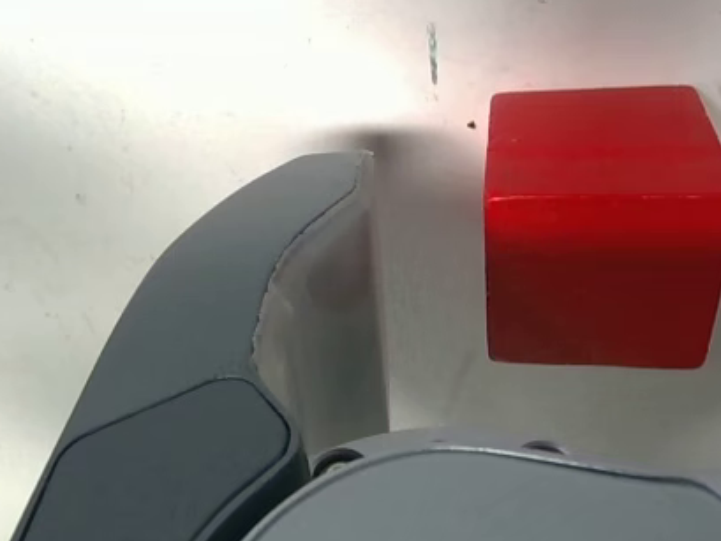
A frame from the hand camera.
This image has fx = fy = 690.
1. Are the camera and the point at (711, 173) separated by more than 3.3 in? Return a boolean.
True
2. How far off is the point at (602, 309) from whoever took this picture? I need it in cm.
I'd estimate 11.8 cm.
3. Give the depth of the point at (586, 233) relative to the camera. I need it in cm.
I'd say 11.0 cm.
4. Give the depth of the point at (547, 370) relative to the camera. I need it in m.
Maybe 0.191 m.
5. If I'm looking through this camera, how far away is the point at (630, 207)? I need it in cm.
Roughly 10.6 cm from the viewpoint.
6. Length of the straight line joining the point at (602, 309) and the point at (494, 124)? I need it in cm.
Roughly 4.0 cm.
